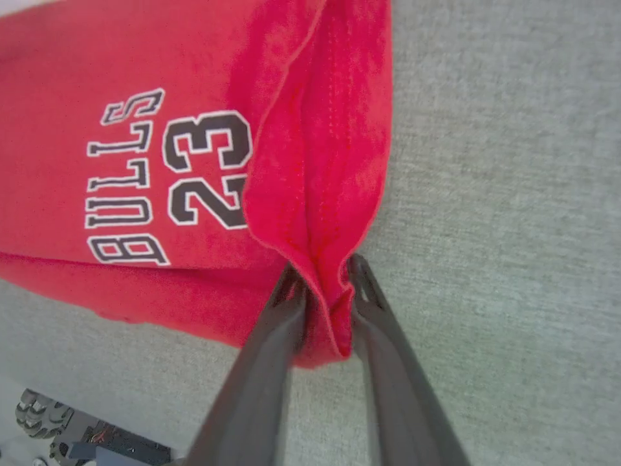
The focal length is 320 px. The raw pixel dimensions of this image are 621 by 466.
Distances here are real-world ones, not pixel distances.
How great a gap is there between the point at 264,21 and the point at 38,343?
191mm

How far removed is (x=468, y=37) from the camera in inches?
3.38

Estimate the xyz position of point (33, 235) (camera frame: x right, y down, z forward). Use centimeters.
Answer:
(-10.1, 0.1, 11.6)

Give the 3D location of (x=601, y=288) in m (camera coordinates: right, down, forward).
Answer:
(0.079, 0.015, 0.084)

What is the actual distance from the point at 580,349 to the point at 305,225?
0.085 metres

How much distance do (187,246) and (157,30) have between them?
72 millimetres

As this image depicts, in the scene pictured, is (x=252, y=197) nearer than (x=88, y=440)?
Yes

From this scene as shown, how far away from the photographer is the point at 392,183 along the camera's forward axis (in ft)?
0.314

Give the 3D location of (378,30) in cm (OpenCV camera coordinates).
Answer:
(1.9, -5.6, 8.7)

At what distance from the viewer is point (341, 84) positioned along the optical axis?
9.2 centimetres

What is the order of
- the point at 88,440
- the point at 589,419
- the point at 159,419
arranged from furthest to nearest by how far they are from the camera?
1. the point at 88,440
2. the point at 159,419
3. the point at 589,419

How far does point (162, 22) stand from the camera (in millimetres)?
103

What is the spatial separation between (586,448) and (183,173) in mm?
147

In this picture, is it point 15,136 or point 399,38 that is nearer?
point 399,38

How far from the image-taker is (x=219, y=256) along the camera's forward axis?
102 millimetres

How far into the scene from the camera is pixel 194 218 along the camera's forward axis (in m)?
0.102

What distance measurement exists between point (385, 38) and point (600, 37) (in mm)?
55

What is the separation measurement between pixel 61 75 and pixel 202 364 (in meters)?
0.124

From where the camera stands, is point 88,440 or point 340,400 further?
point 88,440

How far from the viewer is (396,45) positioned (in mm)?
91

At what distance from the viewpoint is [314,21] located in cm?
8.8

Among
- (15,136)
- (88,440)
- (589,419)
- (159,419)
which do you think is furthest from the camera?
(88,440)

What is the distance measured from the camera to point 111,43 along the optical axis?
0.356ft
